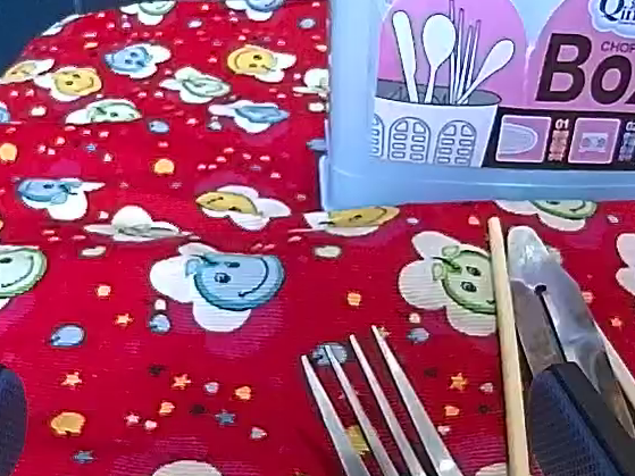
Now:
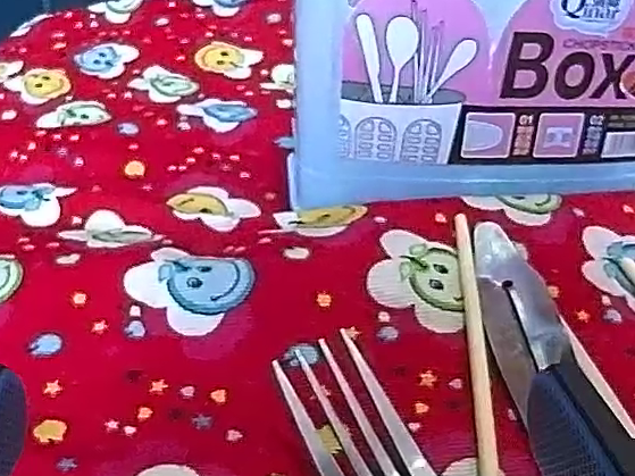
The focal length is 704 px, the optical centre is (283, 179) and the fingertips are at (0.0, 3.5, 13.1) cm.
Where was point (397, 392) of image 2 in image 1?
[427, 394]
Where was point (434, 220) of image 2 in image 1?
[467, 223]
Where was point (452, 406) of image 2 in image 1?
[483, 409]
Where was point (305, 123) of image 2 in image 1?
[338, 122]
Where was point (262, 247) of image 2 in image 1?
[292, 245]
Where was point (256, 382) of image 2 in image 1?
[282, 379]
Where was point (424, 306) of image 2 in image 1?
[456, 308]
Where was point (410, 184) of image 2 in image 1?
[444, 186]
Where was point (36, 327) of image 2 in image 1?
[58, 318]
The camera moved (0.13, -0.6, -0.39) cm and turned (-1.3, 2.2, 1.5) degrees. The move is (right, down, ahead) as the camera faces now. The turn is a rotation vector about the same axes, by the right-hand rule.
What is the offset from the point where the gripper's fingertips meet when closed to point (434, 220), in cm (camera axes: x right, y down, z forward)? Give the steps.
Same point in image 1: (467, 223)
Lens distortion: small
With the camera's turn undone = (467, 223) rotated by (1.3, -2.2, -1.5) degrees = (439, 202)
Parallax in y = 202 - 220 = -18 px
Pixels from centre = 202 - 179 = 23 px
Depth = (focal length · move down - pixels from centre · move ahead) / parallax = (704 · (-0.6) - 23 · (-0.39)) / (-18) = (-422.4 - (-8.97)) / (-18) = -413.43 / (-18) = 23.0 cm
Right of the camera = (x - centre x) · depth / focal length = (434 - 283) · 23.0 / 704 = 4.9 cm
Down from the camera = (y - centre y) · depth / focal length = (220 - 179) · 23.0 / 704 = 1.3 cm
Offset = (right, down, depth) - fingertips = (4.9, 1.3, 23.0) - (0.0, 3.5, 13.1) = (4.9, -2.2, 9.9) cm
If I closed now, would that point be between the fingertips? no
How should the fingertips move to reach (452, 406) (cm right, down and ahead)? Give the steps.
Same point in image 1: (483, 409)
Lens distortion: too large to triangulate
Depth ≈ 18.0 cm
Right of the camera ≈ 4.6 cm
Down from the camera ≈ 6.1 cm
Offset = (right, down, depth) - fingertips = (4.6, 6.1, 18.0) - (0.0, 3.5, 13.1) = (4.6, 2.6, 4.9) cm
If I closed now, would that point be between the fingertips? no
